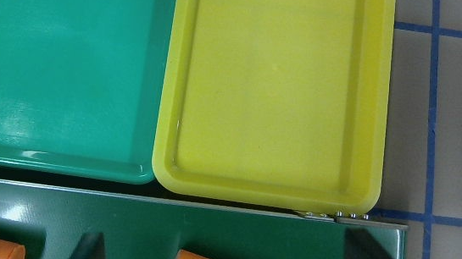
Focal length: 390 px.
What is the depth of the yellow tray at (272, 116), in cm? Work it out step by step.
Actual size ≈ 25.8 cm
Edges: (169, 52), (388, 83)
Apparent size = √((388 − 169)² + (83 − 52)²) = 221 px
Distance from the camera = focal length × actual size / apparent size = 390 × 25.8 / 221 = 45.5 cm
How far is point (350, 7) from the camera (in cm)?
50.1
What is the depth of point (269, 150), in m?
0.473
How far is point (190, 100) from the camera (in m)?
0.475
